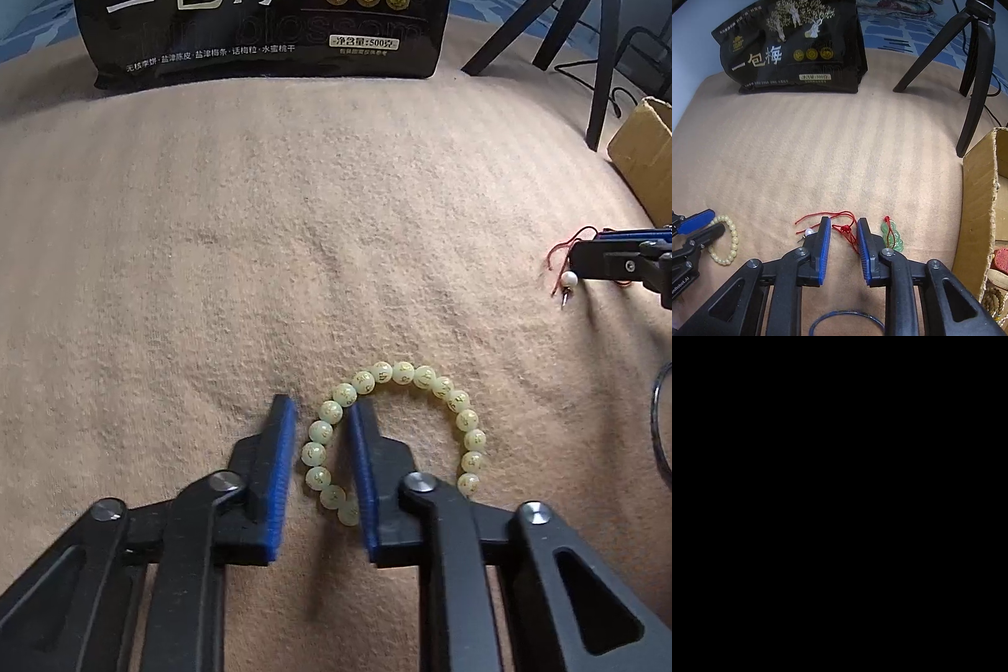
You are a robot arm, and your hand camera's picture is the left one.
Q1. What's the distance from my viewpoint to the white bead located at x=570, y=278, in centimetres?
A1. 15.5 centimetres

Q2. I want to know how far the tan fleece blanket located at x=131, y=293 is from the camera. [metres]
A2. 0.128 metres

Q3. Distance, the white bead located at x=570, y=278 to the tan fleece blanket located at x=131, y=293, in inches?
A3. 7.4 inches

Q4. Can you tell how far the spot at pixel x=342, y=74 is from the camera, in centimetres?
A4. 20.6 centimetres

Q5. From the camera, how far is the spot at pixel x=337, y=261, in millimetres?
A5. 146 millimetres

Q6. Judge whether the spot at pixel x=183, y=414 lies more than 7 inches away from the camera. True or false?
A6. False

